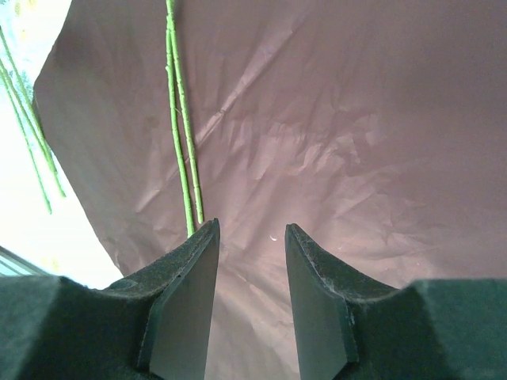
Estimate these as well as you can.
Along the gripper's pointing direction, how far is the fingertip plane from the paper at (356, 142) (inches)?
Answer: 4.0 in
left/right distance from the fingertips to the paper at (356, 142)
(Unit: inches)
Answer: Right 3.1 in
